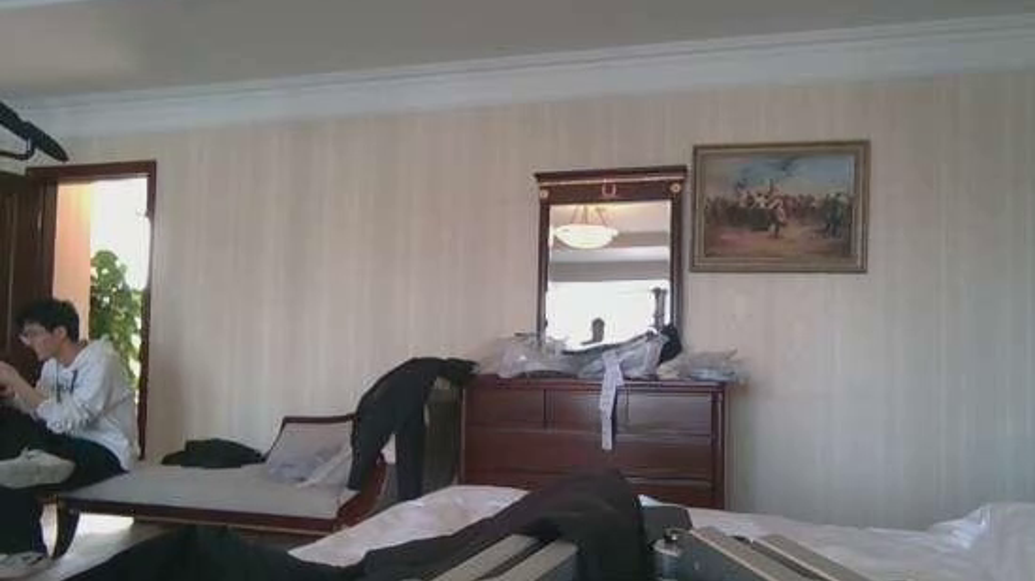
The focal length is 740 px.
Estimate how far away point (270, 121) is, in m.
4.135
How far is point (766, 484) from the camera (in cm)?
343.8
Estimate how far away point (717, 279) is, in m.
3.523
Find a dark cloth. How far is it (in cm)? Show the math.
Location: (202, 452)
Edges: (168, 453), (260, 453)
Size in pixels = 260 − 168 = 92 px
Actual size ≈ 46.6 cm
Depth = focal length × actual size ÷ size in pixels = 740 × 46.6 ÷ 92 = 374.8 cm
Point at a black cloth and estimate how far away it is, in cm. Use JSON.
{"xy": [390, 405], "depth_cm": 299.4}
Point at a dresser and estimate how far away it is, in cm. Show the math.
Location: (533, 429)
Edges: (463, 436), (725, 446)
Size in pixels = √((725 − 463)² + (446 − 436)²) = 262 px
Actual size ≈ 114.7 cm
Depth = focal length × actual size ÷ size in pixels = 740 × 114.7 ÷ 262 = 324.0 cm
